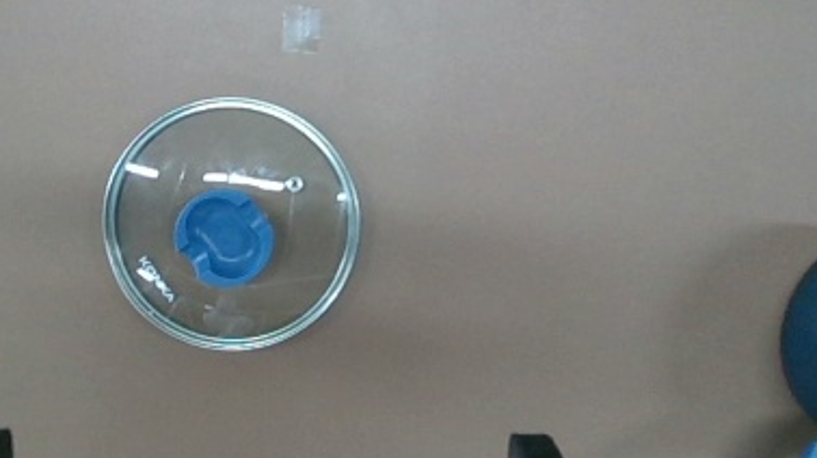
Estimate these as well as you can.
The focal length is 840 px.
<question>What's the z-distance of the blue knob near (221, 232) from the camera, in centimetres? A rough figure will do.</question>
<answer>~52 cm</answer>
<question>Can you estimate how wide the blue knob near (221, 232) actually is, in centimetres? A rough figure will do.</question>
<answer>~5 cm</answer>
